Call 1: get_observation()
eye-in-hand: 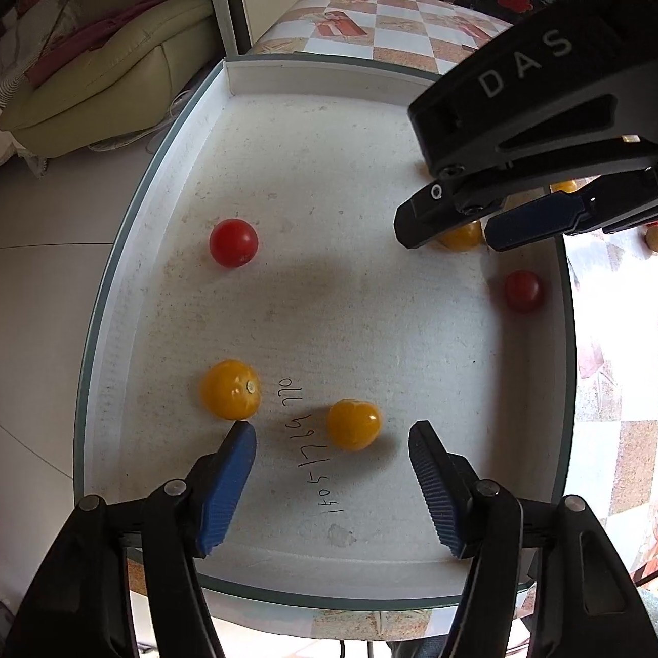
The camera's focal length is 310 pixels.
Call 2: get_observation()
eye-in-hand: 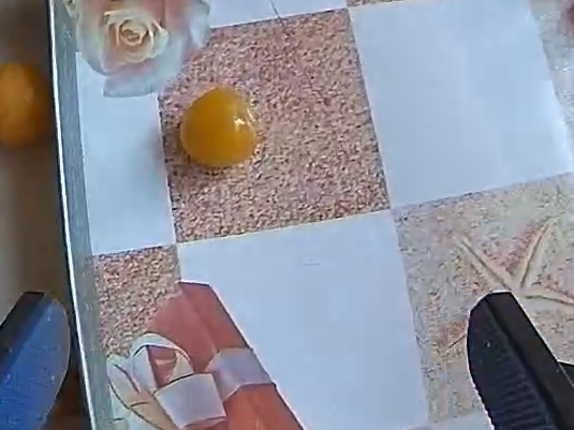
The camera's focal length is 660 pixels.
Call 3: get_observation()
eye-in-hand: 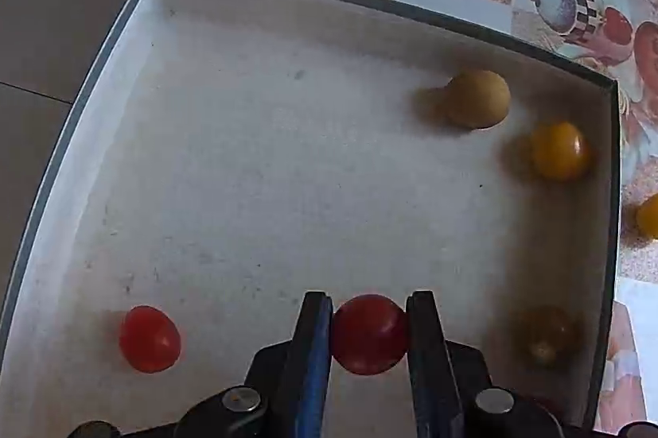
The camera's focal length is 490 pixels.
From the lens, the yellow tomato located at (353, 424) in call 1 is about 4.4 inches away.
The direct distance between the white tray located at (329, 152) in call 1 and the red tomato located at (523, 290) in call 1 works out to 5.1 inches.
